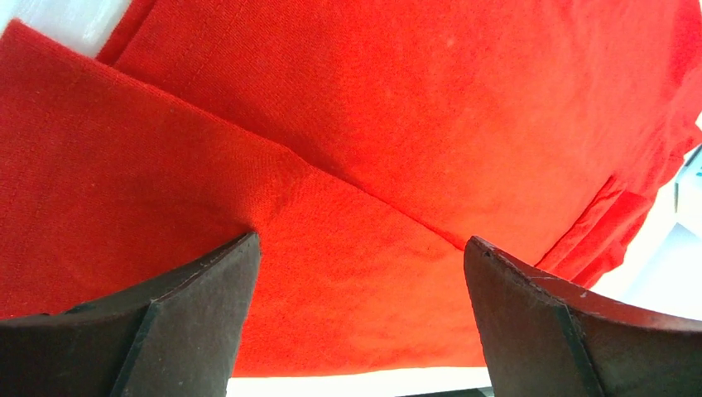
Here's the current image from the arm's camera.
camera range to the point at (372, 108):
15 cm
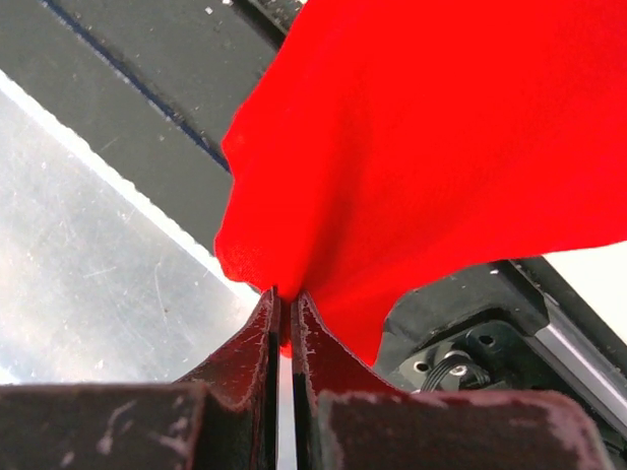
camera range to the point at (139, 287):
30 cm
